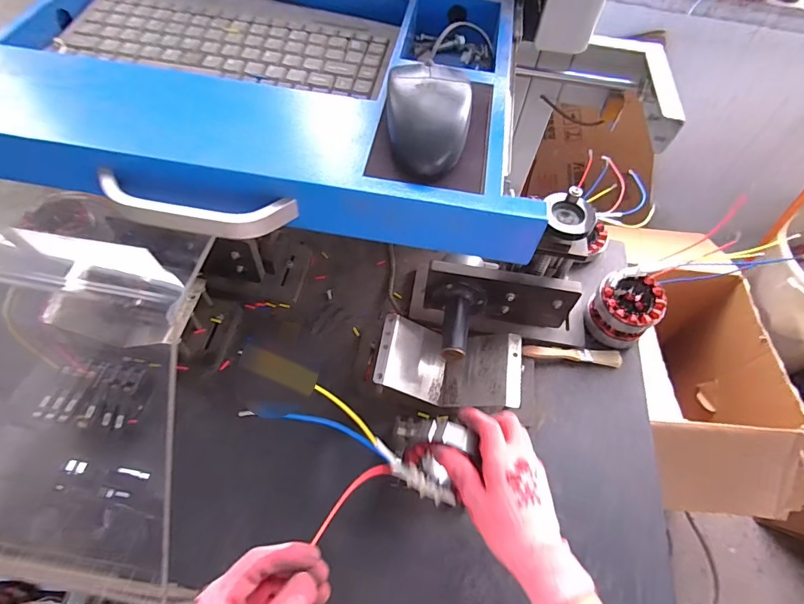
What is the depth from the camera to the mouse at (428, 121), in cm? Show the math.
Edges: (428, 64), (428, 181)
Physical span across the view ≈ 8.1 cm
Span in the image = 181 - 64 = 117 px
Focal length ≈ 440 px
Distance = focal length * physical span / span in the image = 440 * 8.1 / 117 = 30.5 cm
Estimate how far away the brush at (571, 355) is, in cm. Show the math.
Edges: (522, 353), (622, 360)
Physical span across the view ≈ 14.4 cm
Span in the image = sqrt((622 - 522)^2 + (360 - 353)^2) = 100 px
Distance = focal length * physical span / span in the image = 440 * 14.4 / 100 = 63.4 cm
